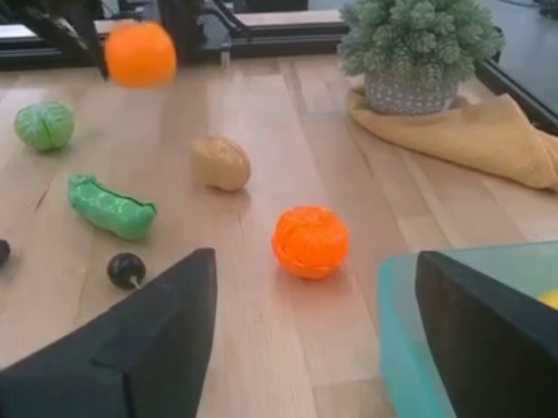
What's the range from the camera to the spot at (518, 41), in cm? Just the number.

308.9

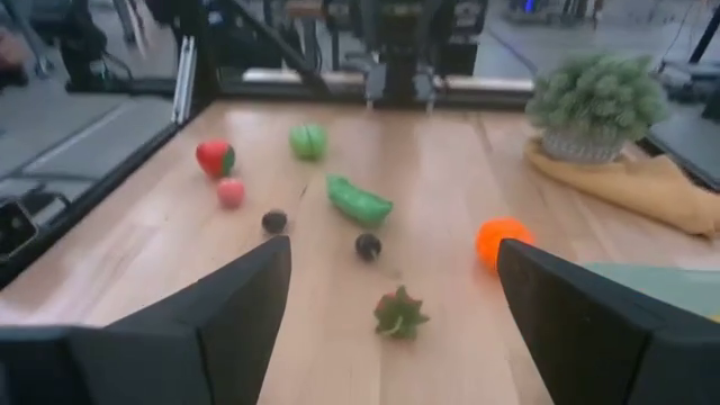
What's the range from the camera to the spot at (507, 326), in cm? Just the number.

29.1

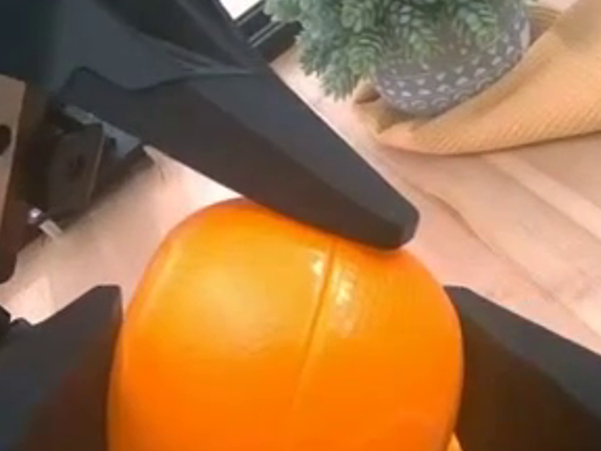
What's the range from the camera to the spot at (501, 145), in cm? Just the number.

36.9

